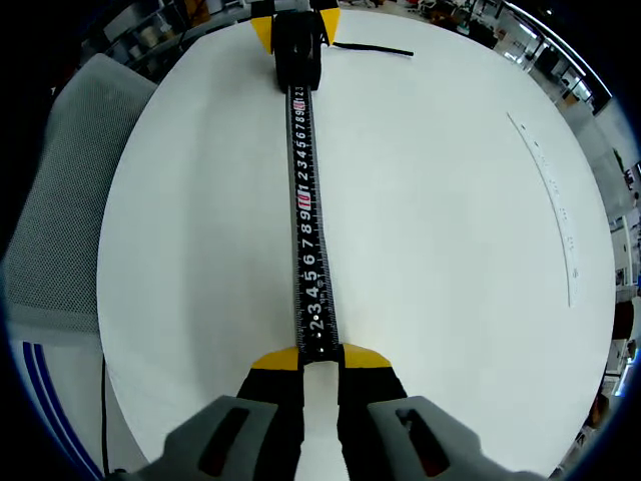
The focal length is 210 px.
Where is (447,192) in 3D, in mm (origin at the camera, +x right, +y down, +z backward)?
(102, -44, -145)

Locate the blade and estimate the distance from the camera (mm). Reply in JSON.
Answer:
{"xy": [306, 235], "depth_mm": 132}

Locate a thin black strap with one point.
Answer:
[373, 48]

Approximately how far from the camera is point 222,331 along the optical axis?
127 millimetres

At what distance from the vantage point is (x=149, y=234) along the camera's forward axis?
14.5 centimetres

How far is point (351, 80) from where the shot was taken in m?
0.18

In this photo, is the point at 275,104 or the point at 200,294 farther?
the point at 275,104

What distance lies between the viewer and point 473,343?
11.9cm

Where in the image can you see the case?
(297, 45)

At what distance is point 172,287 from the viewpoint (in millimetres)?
135

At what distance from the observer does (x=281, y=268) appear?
136 mm

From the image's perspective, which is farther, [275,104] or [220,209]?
[275,104]

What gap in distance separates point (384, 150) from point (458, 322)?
5.73 inches

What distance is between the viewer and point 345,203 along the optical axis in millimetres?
145

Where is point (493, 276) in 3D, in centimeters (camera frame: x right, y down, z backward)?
(14.1, 2.4, -13.0)

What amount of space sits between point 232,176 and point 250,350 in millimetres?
132

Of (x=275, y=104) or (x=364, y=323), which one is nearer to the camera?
(x=364, y=323)

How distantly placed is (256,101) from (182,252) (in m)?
0.16

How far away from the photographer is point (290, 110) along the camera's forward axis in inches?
6.08

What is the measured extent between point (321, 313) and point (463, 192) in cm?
14.9
